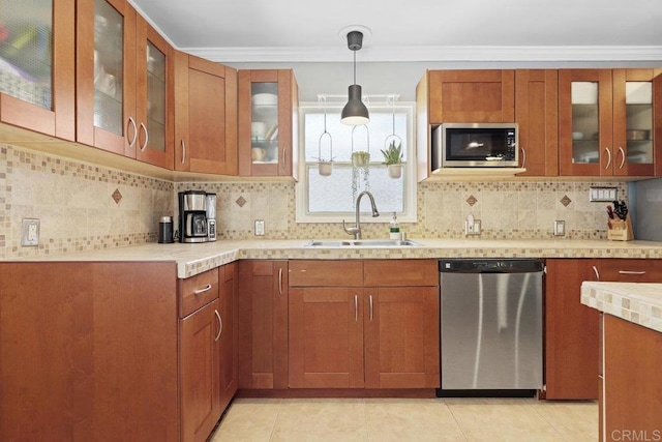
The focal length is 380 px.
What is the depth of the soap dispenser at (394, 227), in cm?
281.2
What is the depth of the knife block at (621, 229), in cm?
270.5
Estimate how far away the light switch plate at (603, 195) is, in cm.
290.2
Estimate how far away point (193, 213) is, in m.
2.53
